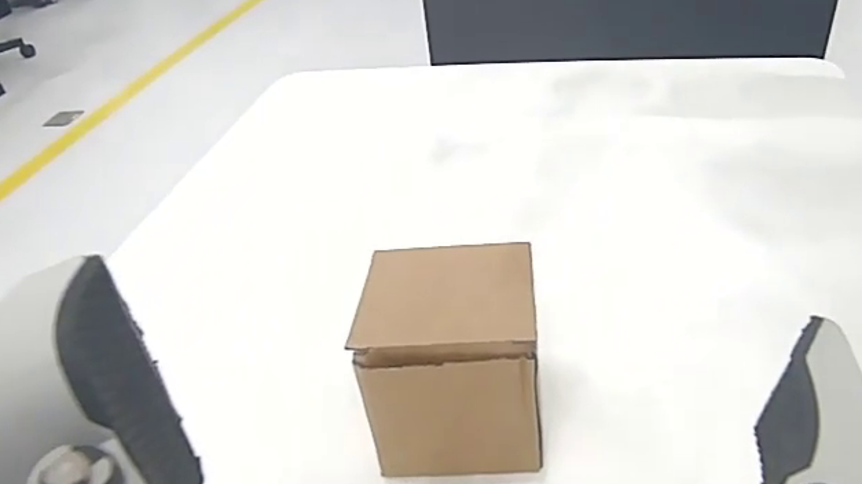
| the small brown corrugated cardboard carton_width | 7.7 cm |
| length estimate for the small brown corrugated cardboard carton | 11.1 cm |
